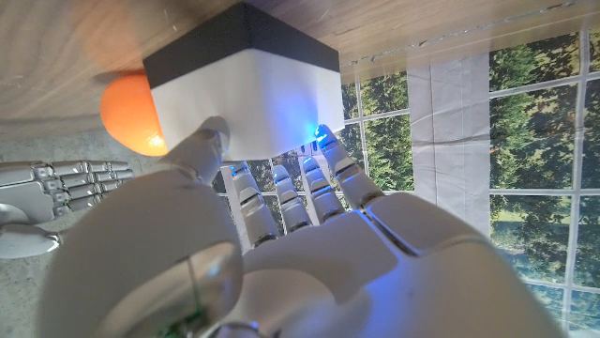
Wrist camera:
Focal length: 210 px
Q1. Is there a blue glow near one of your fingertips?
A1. Yes, there is.

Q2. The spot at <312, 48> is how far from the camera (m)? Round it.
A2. 0.18m

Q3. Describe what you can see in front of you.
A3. My metallic robotic hand has its fingers against a white box with a black section, with blue light shining near a fingertip. An orange sits beside the box on a wood-look surface, and another robotic hand is visible at the left. On the right are white-framed window panes showing green trees.

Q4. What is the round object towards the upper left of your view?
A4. An orange.

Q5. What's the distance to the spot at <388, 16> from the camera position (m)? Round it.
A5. 0.16m

